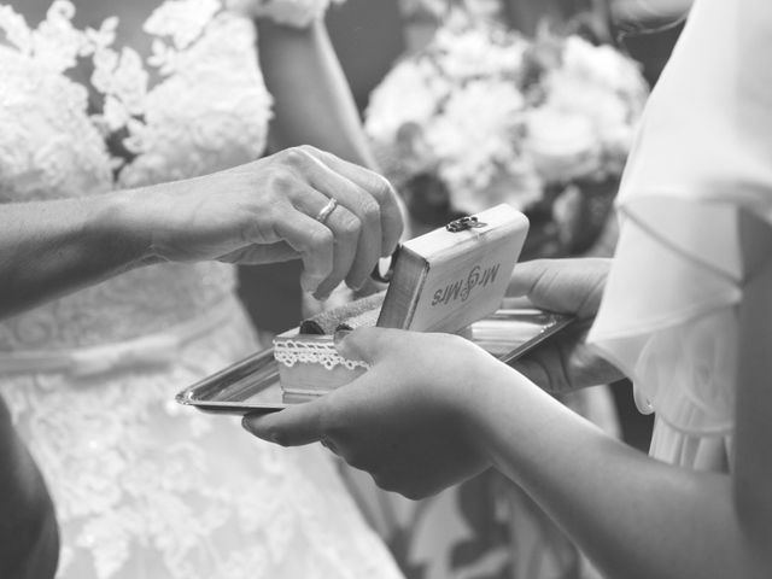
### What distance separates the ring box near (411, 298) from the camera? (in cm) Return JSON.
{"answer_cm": 81.7}

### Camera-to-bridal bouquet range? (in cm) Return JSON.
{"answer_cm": 153.2}

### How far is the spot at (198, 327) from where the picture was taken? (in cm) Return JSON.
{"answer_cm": 115.8}

